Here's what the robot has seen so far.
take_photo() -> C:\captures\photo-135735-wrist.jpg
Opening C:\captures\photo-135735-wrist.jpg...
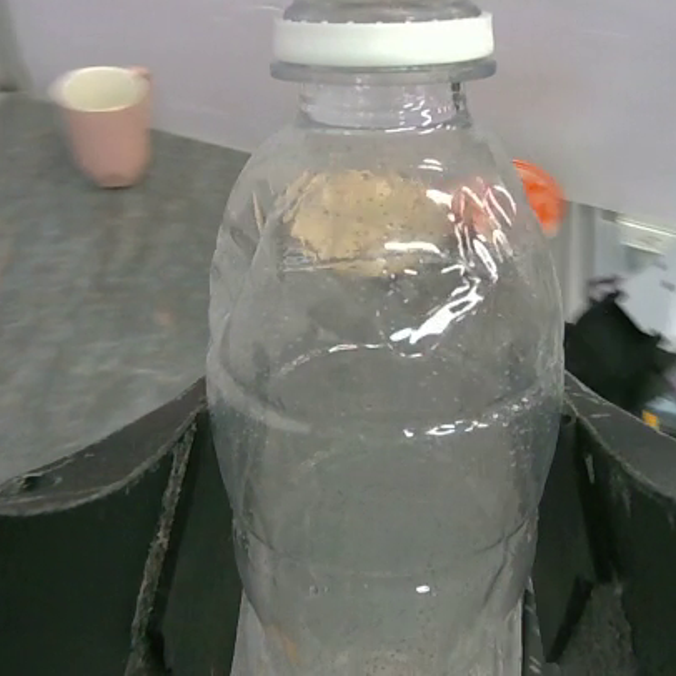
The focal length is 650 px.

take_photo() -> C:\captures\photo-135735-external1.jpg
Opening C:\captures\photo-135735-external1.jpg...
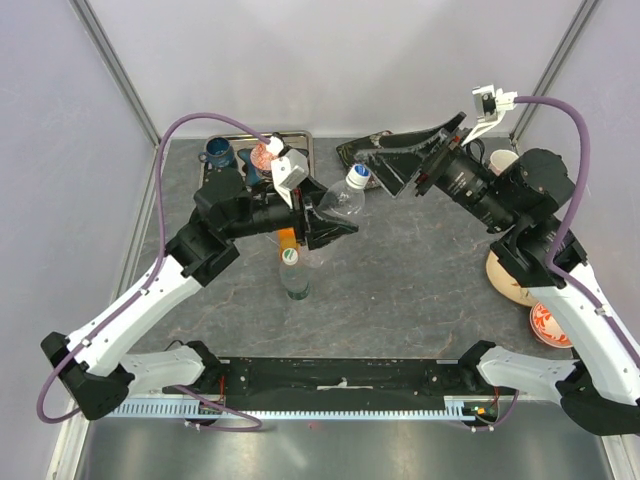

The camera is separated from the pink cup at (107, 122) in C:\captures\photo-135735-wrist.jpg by 65 centimeters.
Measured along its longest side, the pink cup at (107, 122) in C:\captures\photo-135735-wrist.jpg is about 12 centimeters.
